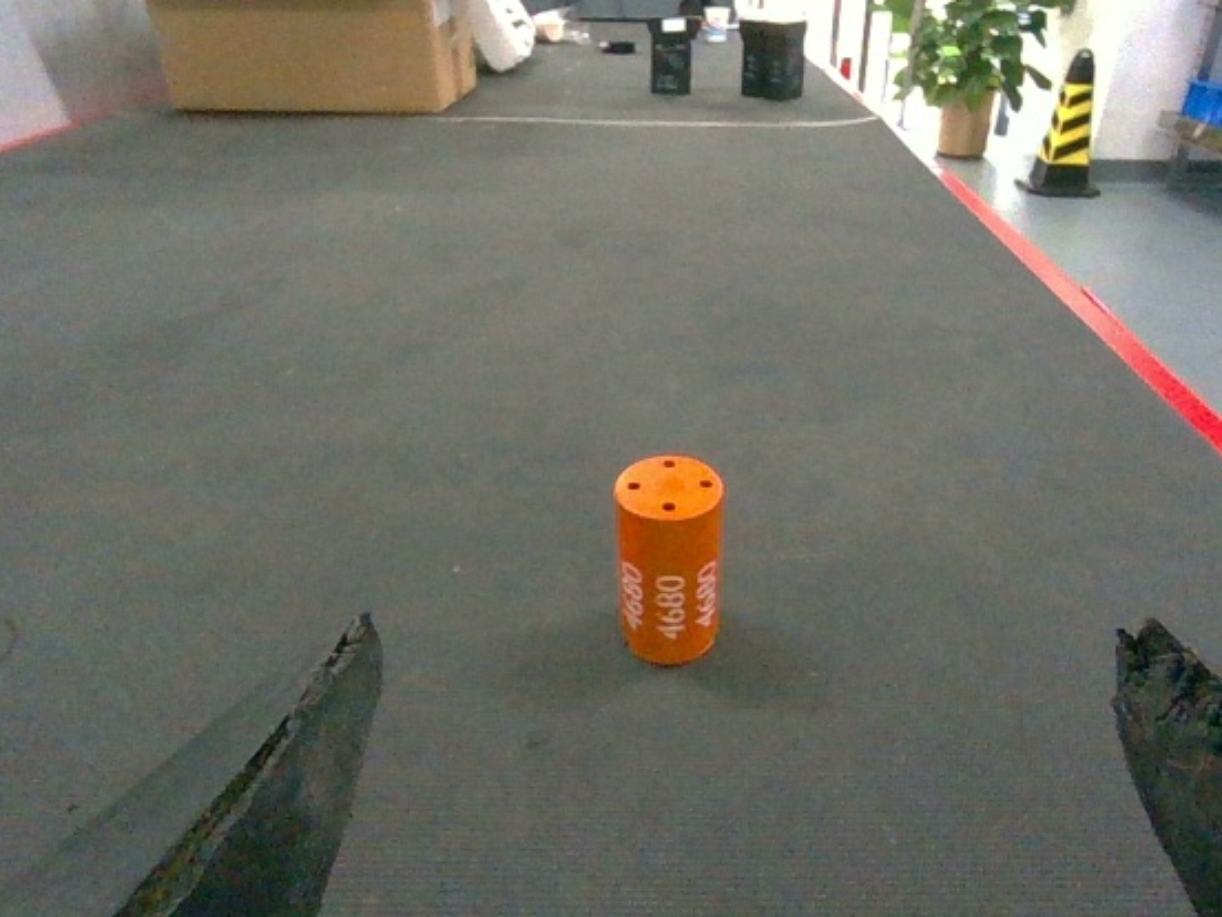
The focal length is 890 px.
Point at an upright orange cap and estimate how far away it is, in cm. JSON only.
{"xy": [669, 559], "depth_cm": 34.8}
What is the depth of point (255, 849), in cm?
7.2
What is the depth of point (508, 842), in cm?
30.1
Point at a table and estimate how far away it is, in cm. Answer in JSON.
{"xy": [603, 297], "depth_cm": 75.5}
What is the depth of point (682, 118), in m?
1.42
